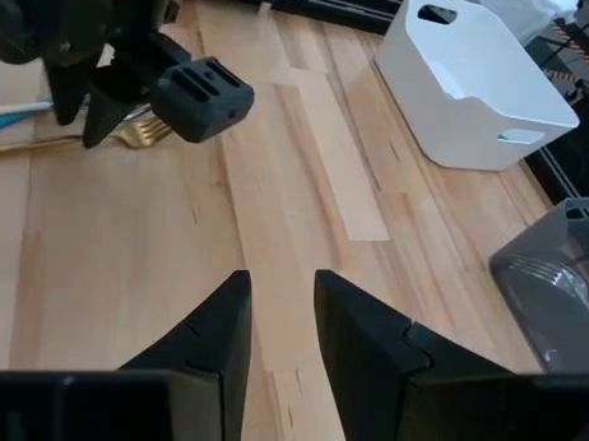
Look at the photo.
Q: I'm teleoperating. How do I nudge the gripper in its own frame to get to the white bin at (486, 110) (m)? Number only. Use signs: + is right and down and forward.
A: +0.198, -0.014, +0.276
